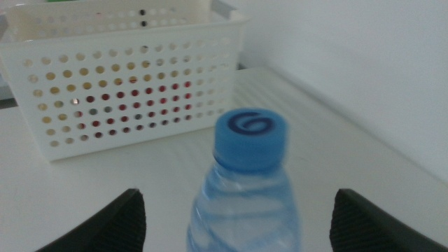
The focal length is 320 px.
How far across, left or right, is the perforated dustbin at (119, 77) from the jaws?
left by 11.7 centimetres
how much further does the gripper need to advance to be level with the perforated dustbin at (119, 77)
~22.8 centimetres
